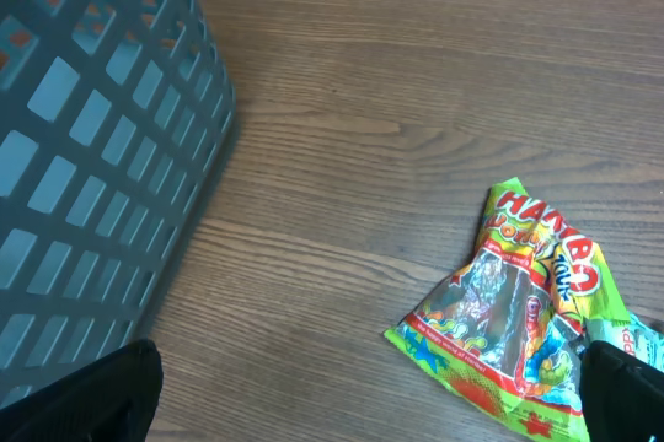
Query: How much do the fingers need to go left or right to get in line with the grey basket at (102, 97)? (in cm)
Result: 13.1 cm left
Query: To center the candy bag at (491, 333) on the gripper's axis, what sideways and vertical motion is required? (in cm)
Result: 8.4 cm right, then 11.2 cm down
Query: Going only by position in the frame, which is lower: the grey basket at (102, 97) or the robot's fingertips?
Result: the robot's fingertips
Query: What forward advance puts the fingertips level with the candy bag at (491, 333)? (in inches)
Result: 5.4 in
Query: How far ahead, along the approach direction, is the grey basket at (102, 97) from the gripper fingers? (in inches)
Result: 5.2 in
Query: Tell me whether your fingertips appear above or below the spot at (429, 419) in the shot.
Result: above
